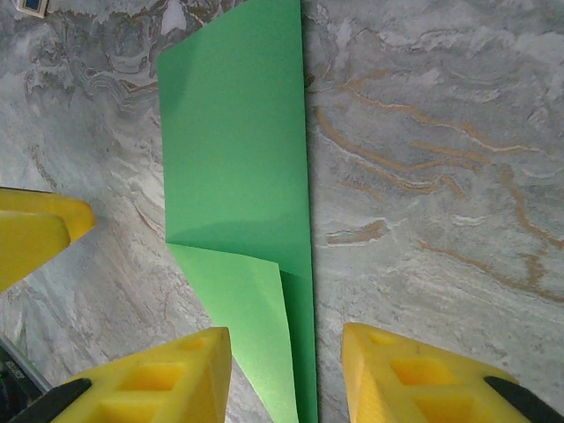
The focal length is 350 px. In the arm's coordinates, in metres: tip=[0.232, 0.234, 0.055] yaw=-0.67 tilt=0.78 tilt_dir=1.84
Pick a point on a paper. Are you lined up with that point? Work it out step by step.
Paper: pixel (232, 81)
Spot straight below the gripper: (356, 306)
Gap right in the image ≈ -0.057 m
Gap up in the image ≈ 0.095 m
Image right, in the arm's axes = (cos(yaw), sin(yaw)) = (cos(-0.67), sin(-0.67)) = (0.784, -0.621)
Image up, in the arm's axes = (-sin(yaw), cos(yaw)) = (0.621, 0.784)
Move = gap right × image right + gap up × image up = -0.057 × (0.784, -0.621) + 0.095 × (0.621, 0.784) = (0.014, 0.110) m
New position = tip + move = (0.232, 0.234) + (0.014, 0.110) = (0.246, 0.344) m
Length of the move = √(0.014² + 0.110²) = 0.111 m
Lined up (within 0.02 m)? 0.111 ≥ 0.02, so no
